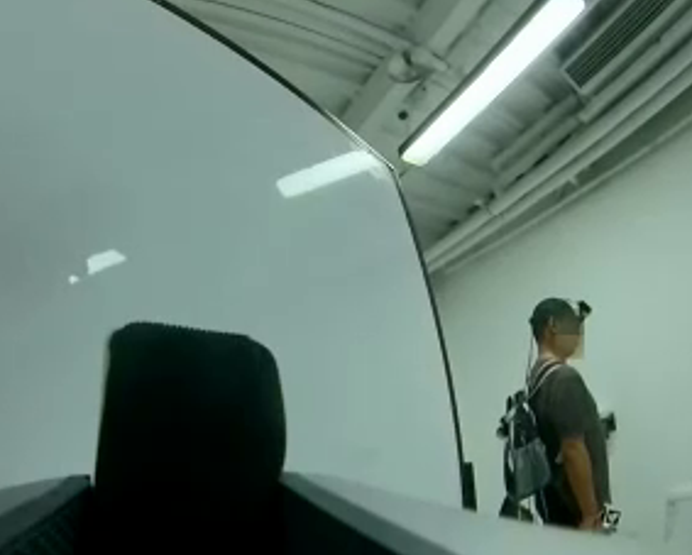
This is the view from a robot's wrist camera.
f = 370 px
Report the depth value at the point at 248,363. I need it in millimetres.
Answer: 97
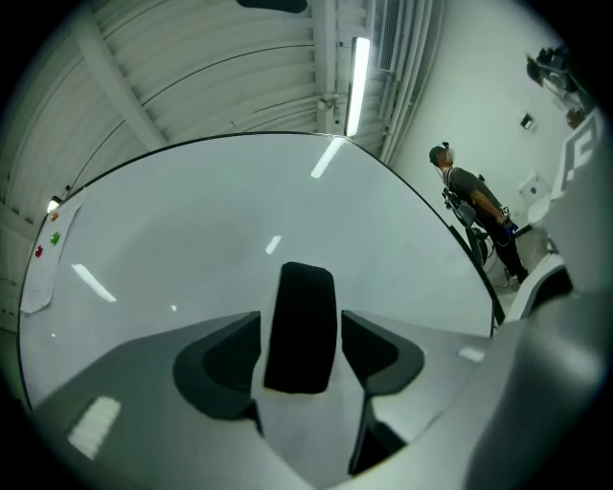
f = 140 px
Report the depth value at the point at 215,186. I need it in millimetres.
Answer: 187
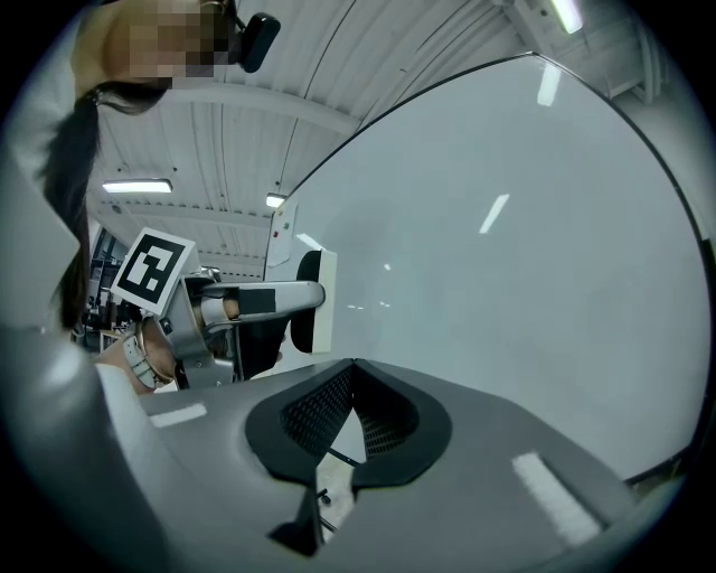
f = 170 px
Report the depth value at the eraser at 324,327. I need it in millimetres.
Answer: 156
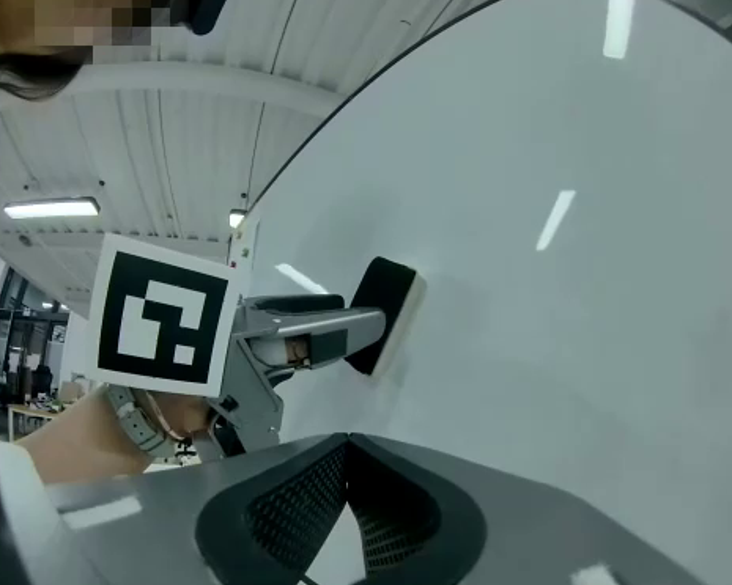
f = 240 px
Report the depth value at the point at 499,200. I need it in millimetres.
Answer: 189
